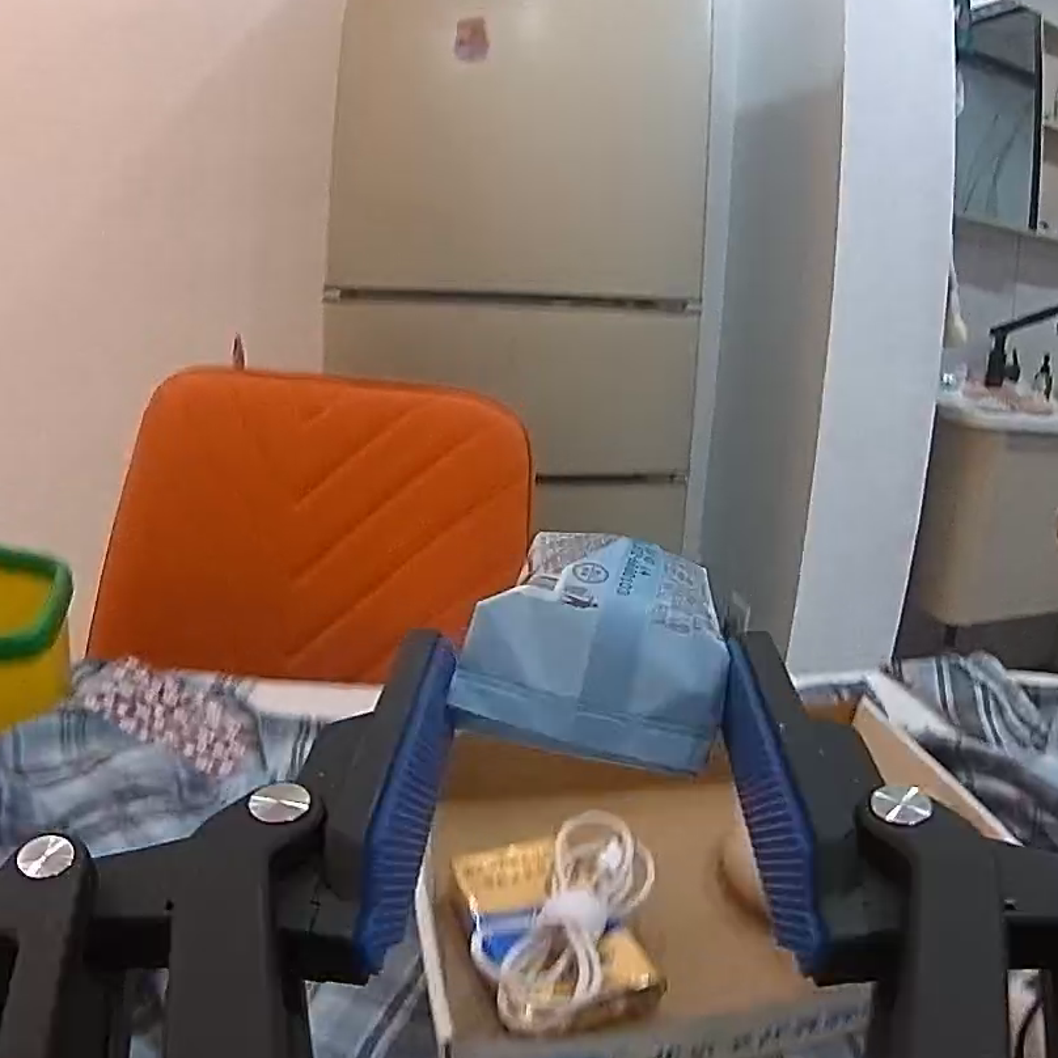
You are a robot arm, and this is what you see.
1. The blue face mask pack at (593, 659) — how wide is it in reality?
About 1.5 inches across.
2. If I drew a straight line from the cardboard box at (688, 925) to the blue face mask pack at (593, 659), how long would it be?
That's roughly 9.9 inches.
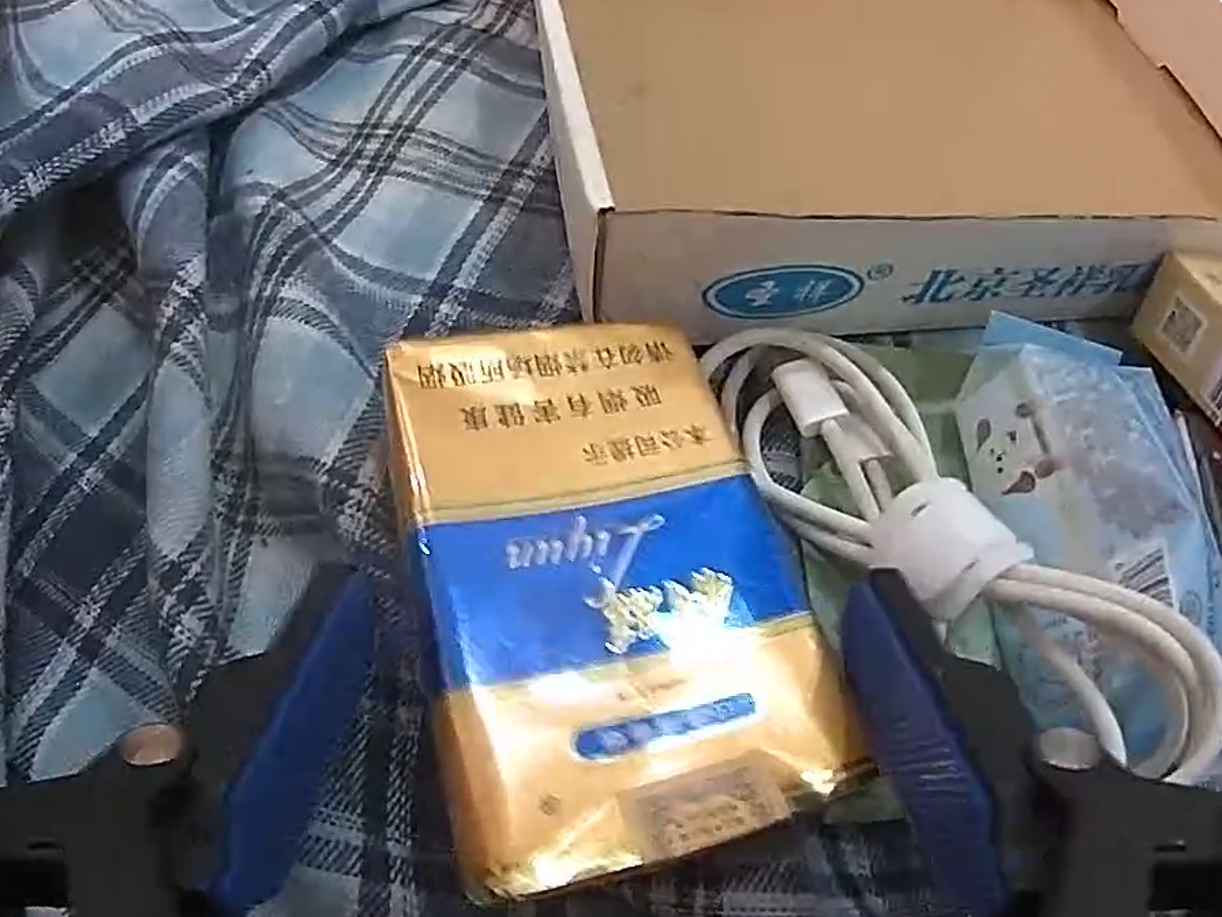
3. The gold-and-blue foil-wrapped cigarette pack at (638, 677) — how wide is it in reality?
About 2.0 inches across.
